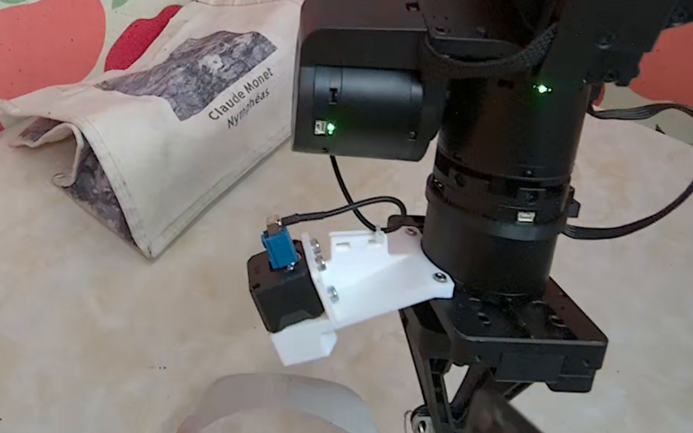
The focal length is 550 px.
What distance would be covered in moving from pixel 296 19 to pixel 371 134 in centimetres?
47.7

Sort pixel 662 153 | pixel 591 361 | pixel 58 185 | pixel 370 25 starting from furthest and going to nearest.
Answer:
pixel 662 153 → pixel 58 185 → pixel 591 361 → pixel 370 25

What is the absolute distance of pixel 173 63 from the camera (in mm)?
606

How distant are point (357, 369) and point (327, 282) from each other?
20.8cm

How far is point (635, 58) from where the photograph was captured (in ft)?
0.725

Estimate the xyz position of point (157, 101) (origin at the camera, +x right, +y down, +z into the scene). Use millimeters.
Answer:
(-191, -108, 530)

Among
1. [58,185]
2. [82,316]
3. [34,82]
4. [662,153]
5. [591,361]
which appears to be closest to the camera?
[591,361]

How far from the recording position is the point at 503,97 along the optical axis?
0.784ft

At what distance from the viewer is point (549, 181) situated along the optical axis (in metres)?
0.259

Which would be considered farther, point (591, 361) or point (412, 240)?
point (412, 240)

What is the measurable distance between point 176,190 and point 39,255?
0.473 ft

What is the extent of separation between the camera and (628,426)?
0.487 meters

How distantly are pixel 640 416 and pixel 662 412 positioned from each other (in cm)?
1.7

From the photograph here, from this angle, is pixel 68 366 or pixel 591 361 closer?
pixel 591 361

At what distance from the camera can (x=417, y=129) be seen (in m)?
0.242

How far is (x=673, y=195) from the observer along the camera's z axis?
666 mm

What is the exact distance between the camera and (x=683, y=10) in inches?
8.38

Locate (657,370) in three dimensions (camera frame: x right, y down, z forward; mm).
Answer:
(222, 99, 523)

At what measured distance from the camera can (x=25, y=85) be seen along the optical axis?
0.624m

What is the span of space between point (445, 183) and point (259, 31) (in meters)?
0.431

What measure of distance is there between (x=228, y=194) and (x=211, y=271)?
96mm

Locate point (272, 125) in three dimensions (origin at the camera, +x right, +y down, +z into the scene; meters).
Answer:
(-0.085, -0.096, 0.624)

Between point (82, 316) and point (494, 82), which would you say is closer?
point (494, 82)
